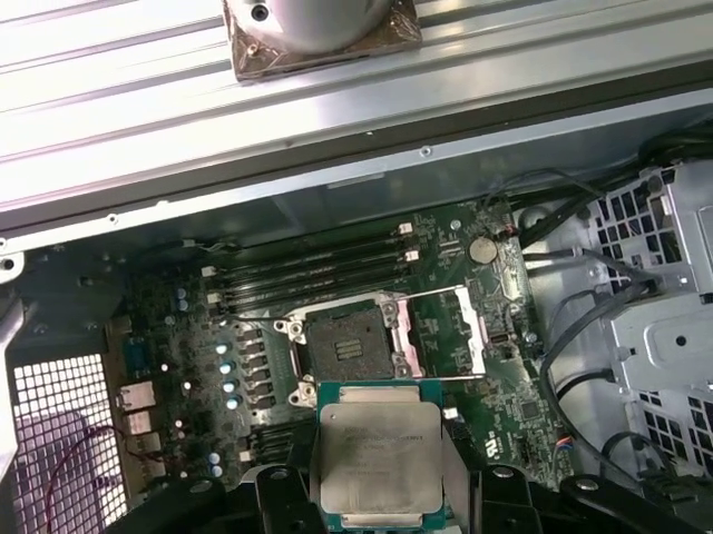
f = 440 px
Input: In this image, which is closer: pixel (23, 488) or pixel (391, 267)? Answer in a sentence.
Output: Pretty sure it's pixel (23, 488).
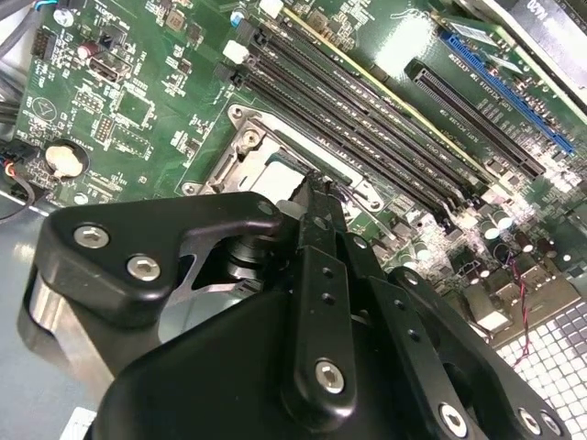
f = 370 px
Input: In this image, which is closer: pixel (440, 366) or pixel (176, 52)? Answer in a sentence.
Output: Pretty sure it's pixel (440, 366).
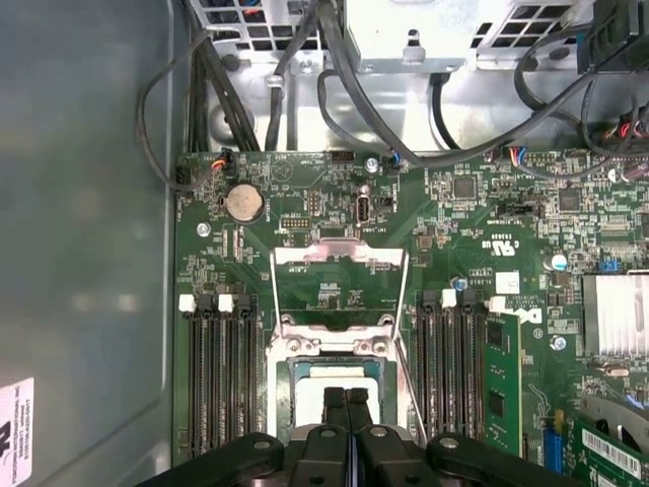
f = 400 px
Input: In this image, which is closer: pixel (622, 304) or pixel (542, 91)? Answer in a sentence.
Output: Pretty sure it's pixel (622, 304).
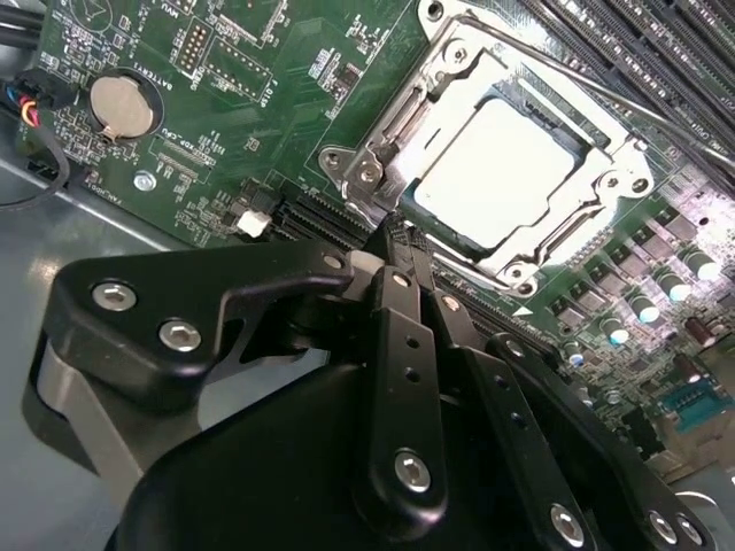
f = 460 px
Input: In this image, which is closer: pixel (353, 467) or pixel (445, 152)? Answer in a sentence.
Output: Pretty sure it's pixel (353, 467).
